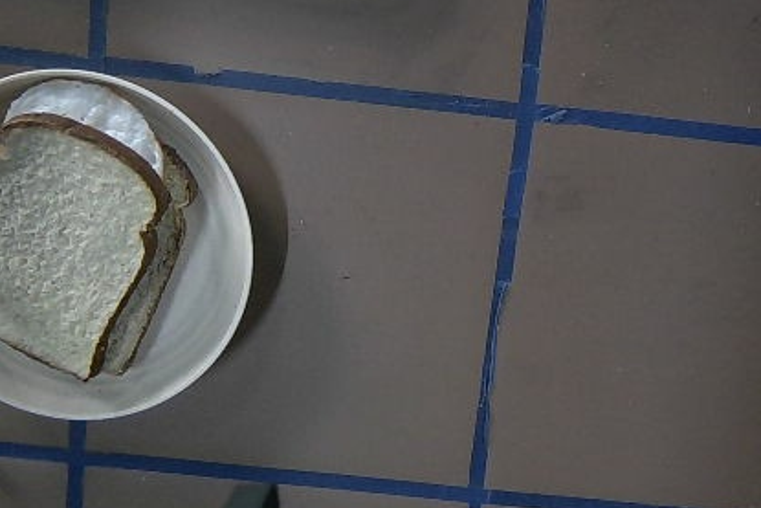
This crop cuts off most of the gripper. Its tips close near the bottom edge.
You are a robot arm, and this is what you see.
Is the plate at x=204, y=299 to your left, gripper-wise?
Yes.
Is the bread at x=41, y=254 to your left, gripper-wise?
Yes.
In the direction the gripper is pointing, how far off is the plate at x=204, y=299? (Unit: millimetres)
Approximately 329 millimetres.
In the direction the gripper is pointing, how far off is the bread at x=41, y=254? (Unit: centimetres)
Approximately 29.7 centimetres.
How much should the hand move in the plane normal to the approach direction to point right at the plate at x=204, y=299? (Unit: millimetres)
Left 167 millimetres, down 42 millimetres.
